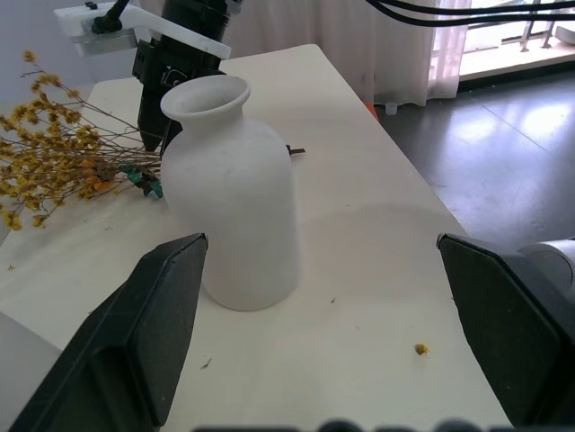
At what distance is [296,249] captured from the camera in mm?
250

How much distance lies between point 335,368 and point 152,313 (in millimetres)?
175

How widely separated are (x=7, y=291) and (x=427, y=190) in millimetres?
384

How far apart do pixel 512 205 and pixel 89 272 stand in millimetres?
1402

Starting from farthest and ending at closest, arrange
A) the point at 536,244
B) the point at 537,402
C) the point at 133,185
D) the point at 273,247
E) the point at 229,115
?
1. the point at 133,185
2. the point at 536,244
3. the point at 273,247
4. the point at 229,115
5. the point at 537,402

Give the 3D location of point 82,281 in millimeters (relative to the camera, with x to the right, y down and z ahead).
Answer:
(-177, 55, 301)

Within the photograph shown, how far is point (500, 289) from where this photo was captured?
0.243 ft

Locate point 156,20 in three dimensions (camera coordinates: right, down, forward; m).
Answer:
(-0.090, -0.135, 0.239)

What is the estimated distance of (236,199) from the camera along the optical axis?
0.199 meters

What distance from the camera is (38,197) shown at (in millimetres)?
324

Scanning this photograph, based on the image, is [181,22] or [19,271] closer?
[181,22]

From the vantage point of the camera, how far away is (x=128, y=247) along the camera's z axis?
0.325m

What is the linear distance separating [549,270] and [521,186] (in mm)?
1258

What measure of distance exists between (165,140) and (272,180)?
12.8 cm

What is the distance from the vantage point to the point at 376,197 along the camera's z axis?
32.5 cm

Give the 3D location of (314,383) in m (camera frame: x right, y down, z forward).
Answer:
(0.015, 0.099, 0.209)

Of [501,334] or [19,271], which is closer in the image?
[501,334]

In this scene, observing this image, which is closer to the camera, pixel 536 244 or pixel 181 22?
pixel 181 22

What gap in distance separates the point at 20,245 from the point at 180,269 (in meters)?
0.362

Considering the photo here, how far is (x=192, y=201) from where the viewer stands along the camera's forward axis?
19.2 centimetres

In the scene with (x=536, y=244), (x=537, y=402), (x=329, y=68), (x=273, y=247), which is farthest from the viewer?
(x=329, y=68)

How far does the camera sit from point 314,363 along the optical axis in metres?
0.219

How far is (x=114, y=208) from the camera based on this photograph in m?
0.373
